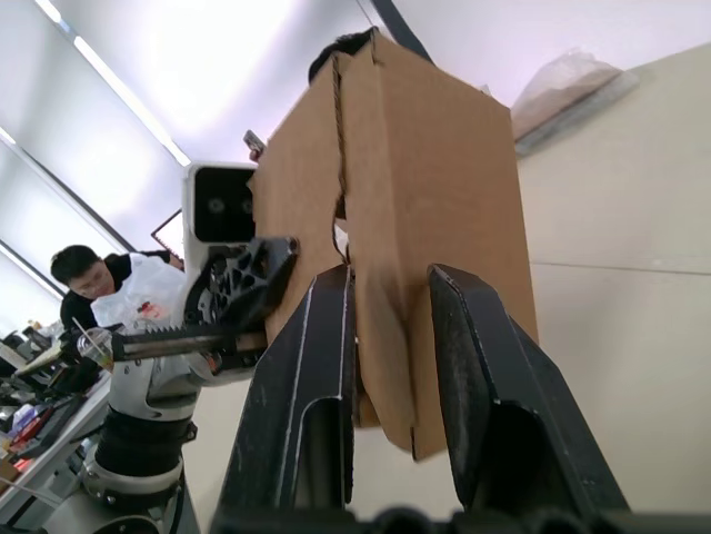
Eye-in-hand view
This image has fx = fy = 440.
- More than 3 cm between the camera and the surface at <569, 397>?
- yes
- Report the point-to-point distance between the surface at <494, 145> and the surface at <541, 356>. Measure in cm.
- 8.8 cm
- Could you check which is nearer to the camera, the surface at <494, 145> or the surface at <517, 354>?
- the surface at <517, 354>
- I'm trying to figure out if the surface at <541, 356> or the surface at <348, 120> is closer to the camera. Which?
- the surface at <541, 356>
